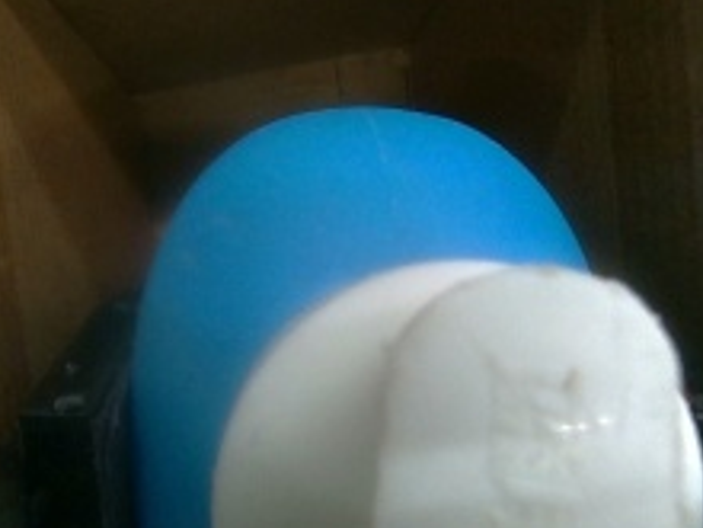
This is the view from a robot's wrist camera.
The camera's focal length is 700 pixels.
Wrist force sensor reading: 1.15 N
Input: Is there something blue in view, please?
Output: Yes, there is.
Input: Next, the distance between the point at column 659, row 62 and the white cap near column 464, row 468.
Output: Roughly 65 millimeters.
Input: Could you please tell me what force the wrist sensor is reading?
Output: 1.15 N
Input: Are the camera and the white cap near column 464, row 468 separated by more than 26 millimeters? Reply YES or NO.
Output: YES.
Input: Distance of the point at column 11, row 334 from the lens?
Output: Roughly 73 millimeters.
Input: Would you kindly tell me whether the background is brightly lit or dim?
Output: It is dim.
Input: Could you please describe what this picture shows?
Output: A close-up of a rounded blue object with a smooth white part and a worn white piece in front of it, set against a dim, brown, wood-like background.
